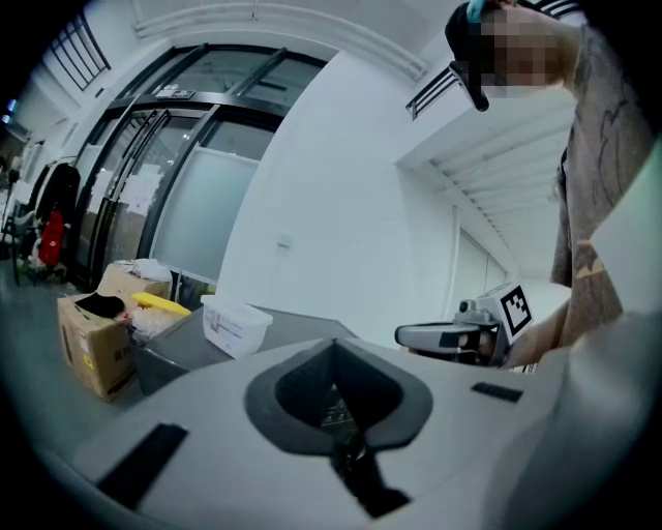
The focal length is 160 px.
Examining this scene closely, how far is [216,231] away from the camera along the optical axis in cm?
119.9

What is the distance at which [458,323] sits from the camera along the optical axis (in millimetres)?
185

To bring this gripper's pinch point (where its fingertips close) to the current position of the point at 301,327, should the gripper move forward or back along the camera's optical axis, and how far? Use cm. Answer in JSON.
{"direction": "forward", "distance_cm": 46.3}

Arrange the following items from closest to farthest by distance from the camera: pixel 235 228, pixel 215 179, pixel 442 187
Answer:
pixel 235 228 < pixel 215 179 < pixel 442 187

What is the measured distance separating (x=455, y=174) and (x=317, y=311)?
2.27 meters

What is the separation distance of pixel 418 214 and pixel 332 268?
113.9 cm

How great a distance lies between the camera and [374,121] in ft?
4.42

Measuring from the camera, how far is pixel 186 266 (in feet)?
3.64

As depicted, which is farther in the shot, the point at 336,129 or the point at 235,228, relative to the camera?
the point at 336,129

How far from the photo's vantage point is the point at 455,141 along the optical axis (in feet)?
2.96

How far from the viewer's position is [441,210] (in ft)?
5.52

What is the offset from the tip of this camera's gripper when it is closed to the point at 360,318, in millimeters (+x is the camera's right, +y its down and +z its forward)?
(235, 407, 1153)

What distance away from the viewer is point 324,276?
1.17 metres

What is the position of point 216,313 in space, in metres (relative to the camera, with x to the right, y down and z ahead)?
(-0.238, 0.102, 0.273)

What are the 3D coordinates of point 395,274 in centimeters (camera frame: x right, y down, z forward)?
(59.7, 10.2, 138.9)

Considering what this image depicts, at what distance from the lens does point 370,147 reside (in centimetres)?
132.4

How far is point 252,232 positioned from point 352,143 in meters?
1.21

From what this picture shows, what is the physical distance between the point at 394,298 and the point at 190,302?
6.776 ft

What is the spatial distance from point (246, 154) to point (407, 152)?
1.64 m

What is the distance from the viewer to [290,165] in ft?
3.56

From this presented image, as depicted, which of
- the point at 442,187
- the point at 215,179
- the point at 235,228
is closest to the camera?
the point at 235,228

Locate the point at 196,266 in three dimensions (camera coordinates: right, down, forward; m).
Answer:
(-1.216, 0.024, 1.140)

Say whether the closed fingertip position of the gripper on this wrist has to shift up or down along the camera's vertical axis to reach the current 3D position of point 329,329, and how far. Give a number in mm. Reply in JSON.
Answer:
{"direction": "down", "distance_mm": 224}

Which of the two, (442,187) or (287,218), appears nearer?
(287,218)

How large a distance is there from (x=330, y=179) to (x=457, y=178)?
1736mm

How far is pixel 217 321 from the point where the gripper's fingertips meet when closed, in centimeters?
30.0

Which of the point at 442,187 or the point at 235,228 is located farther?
the point at 442,187
